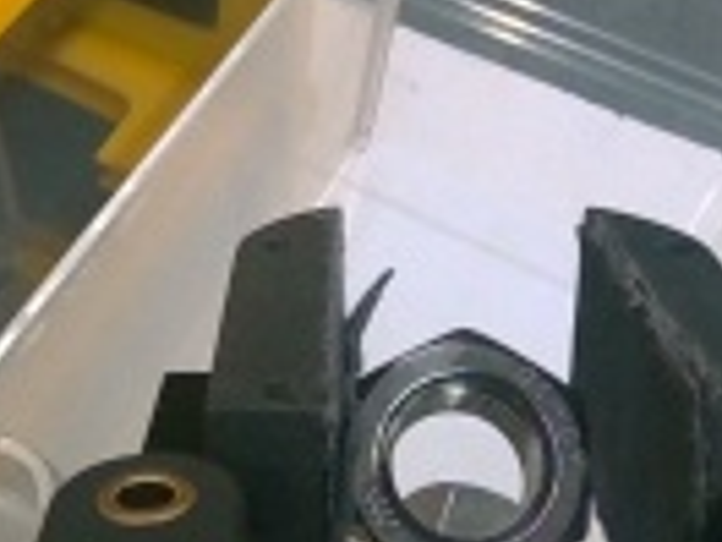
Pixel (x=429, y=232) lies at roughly 48.3cm from the camera.
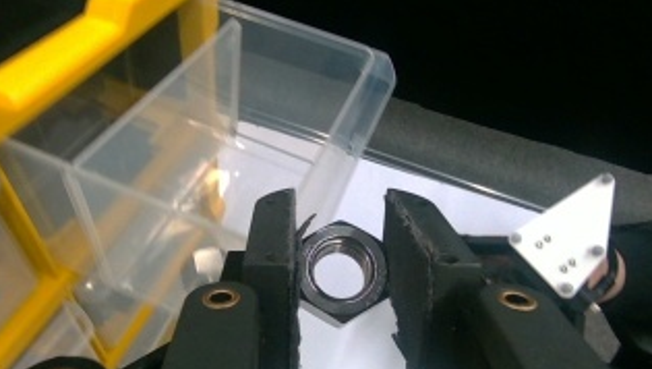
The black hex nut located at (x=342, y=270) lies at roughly 46.2cm from the camera.
